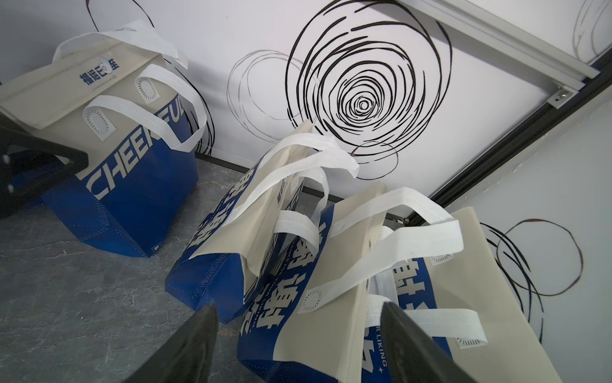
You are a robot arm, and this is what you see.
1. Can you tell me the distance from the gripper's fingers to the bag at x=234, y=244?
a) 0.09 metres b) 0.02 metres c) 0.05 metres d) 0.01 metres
a
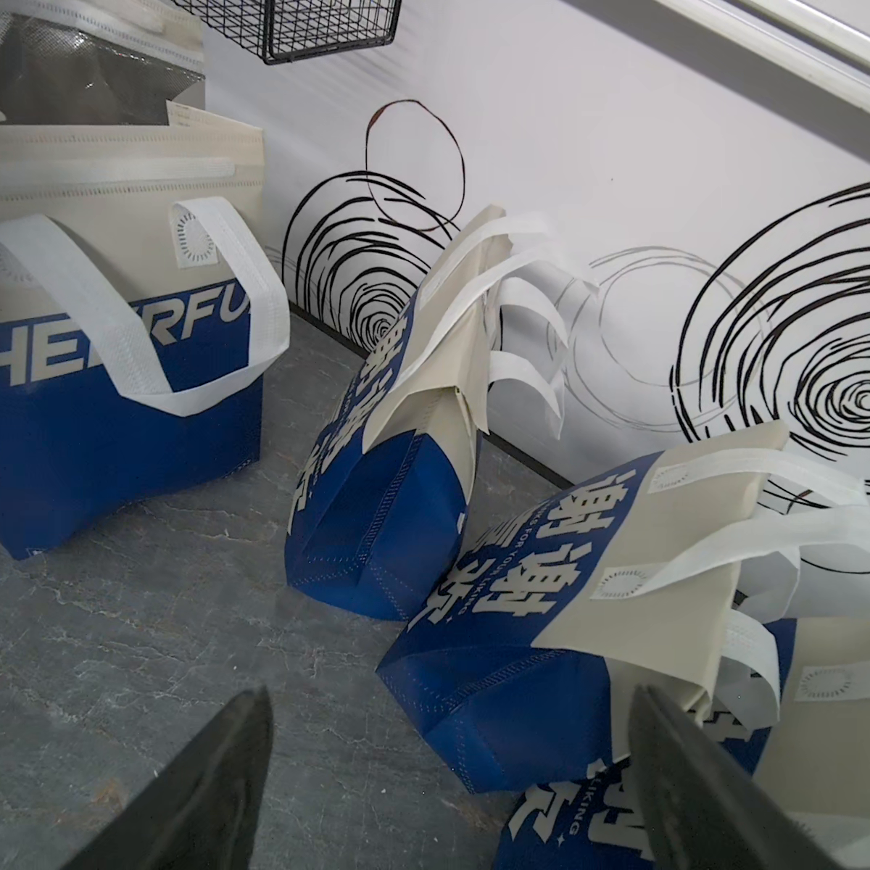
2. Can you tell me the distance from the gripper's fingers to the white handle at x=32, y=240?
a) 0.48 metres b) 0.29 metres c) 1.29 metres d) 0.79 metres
b
